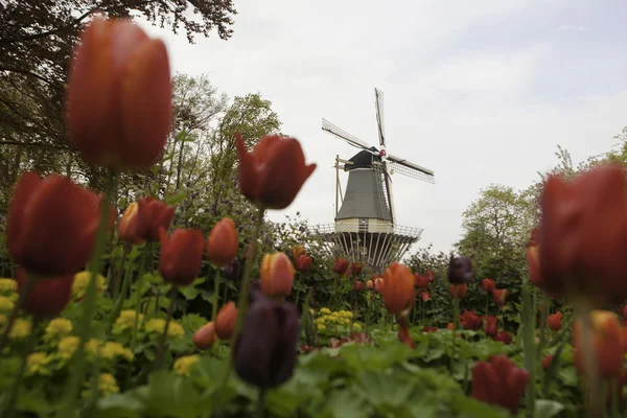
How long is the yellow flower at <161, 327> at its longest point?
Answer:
6.3 centimetres
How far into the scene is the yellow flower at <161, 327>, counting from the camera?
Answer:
100.7 centimetres
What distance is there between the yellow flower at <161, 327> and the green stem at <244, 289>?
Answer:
31.1 centimetres
